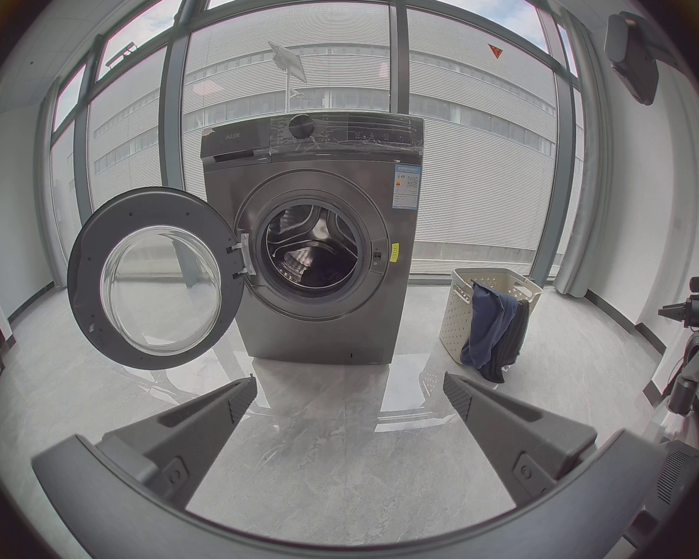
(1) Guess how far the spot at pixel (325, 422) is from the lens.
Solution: 0.550 metres
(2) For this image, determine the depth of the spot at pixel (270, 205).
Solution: 0.489 metres
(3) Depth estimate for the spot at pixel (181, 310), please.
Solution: 0.402 metres
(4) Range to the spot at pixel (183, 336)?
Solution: 0.417 metres
